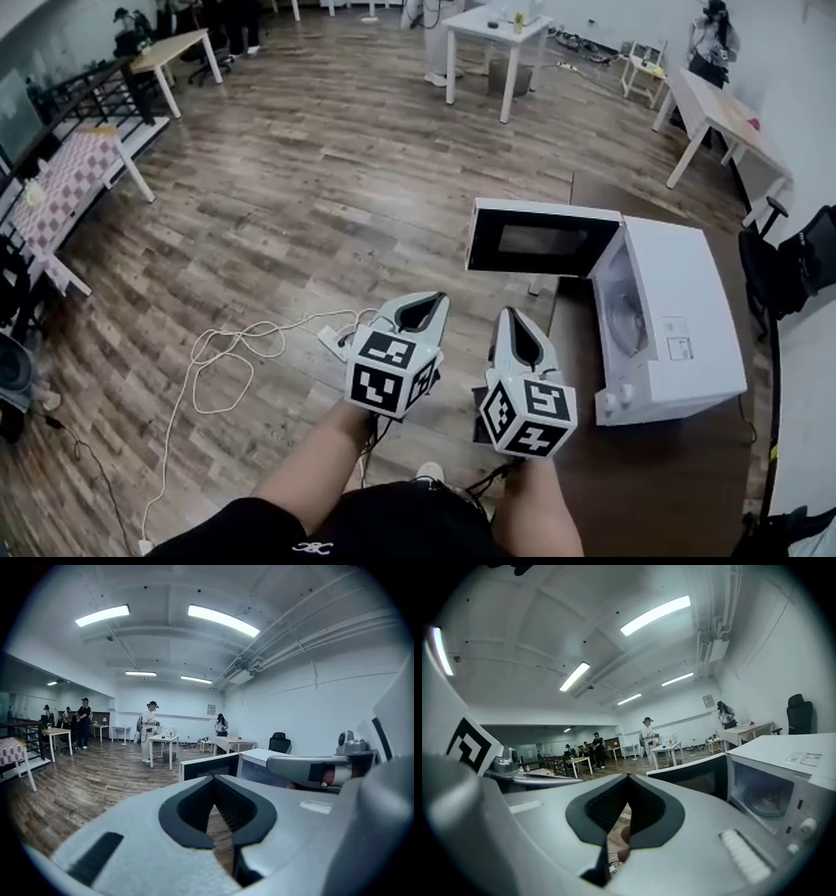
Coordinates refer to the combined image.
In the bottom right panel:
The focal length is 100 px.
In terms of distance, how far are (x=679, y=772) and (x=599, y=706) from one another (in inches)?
203.42

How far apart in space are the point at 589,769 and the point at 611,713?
129.35 inches

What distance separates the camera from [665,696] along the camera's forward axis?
15.485 ft

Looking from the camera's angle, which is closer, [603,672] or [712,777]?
[712,777]

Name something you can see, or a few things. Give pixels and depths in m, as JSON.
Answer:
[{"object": "door", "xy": [694, 775], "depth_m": 0.342}]

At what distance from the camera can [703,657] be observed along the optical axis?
2125mm

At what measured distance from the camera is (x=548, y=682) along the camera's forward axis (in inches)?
103.77

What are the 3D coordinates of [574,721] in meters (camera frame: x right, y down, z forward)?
(-2.248, -0.235, 3.732)

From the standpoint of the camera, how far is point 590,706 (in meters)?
4.555

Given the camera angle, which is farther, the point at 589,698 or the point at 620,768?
the point at 589,698

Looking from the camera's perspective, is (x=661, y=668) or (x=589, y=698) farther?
(x=589, y=698)

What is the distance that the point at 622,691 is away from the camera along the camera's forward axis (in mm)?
4521

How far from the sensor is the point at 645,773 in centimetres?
287.0

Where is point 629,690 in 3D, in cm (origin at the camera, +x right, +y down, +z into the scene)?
(1.0, -169.7, 437.1)

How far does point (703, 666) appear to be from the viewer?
2.880m

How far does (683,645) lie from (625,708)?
174.00 inches

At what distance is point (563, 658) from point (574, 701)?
2.009m

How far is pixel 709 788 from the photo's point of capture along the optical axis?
1.058 ft
